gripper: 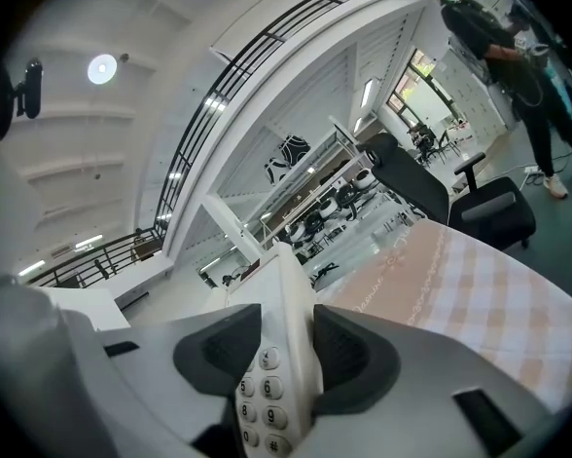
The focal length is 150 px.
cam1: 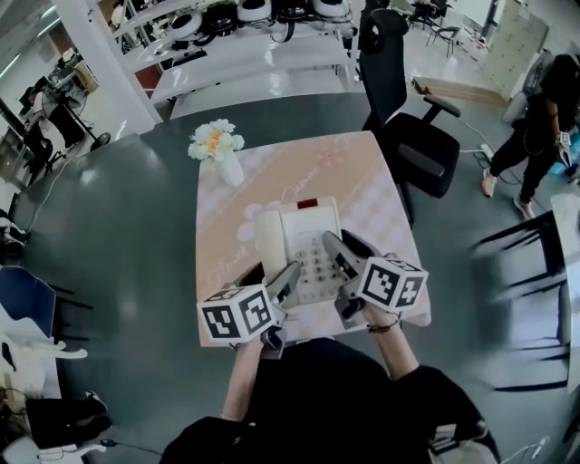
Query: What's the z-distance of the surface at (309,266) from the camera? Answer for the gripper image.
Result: Maybe 2.4 m.
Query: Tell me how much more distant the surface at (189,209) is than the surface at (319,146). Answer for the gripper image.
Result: 0.8 m more distance.
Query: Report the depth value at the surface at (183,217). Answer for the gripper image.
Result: The depth is 2.6 m.
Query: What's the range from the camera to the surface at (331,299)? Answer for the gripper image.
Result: Close to 0.5 m.
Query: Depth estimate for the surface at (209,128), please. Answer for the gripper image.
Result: Roughly 2.2 m.
